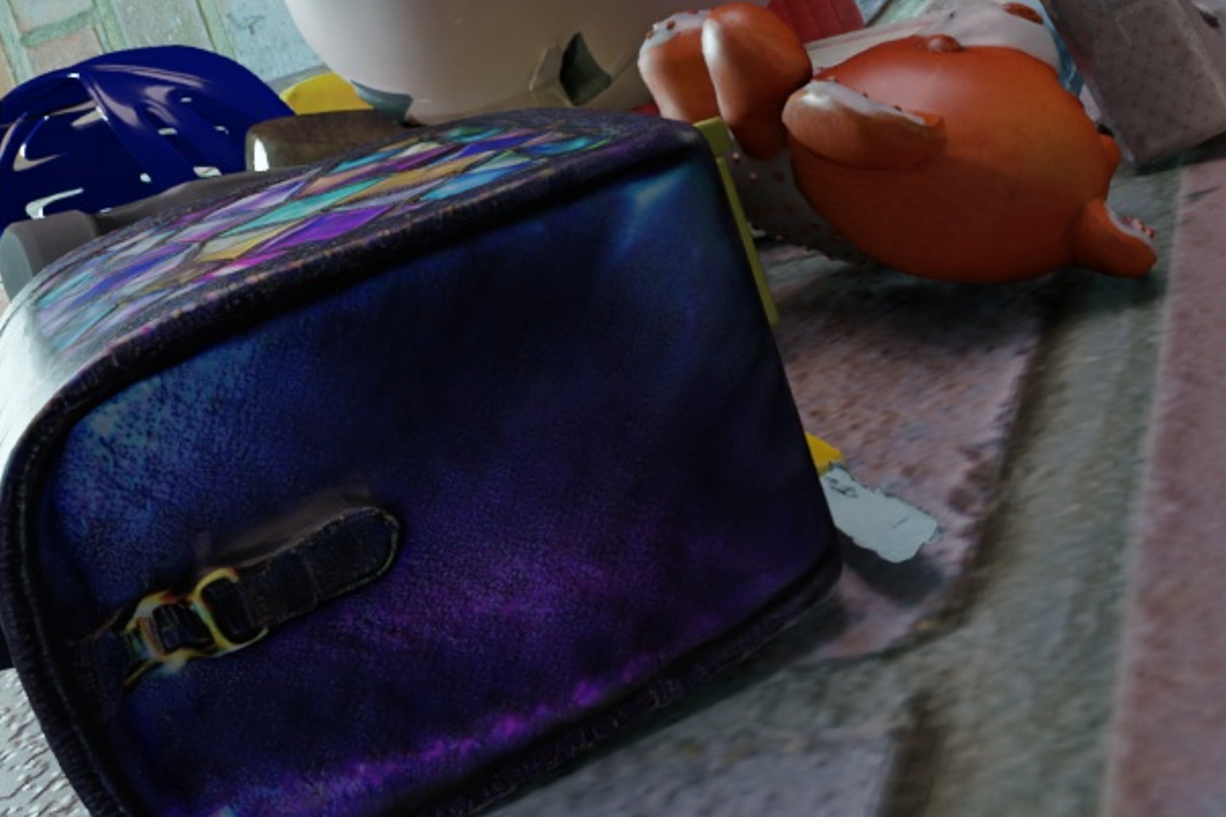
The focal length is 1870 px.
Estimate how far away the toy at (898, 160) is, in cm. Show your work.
Edges: (641, 49), (1154, 264)
True size ≈ 18.7 cm
Apparent size = √((1154 - 641)² + (264 - 49)²) = 556 px
Depth = focal length · true size / apparent size = 1870 · 18.7 / 556 = 62.9 cm
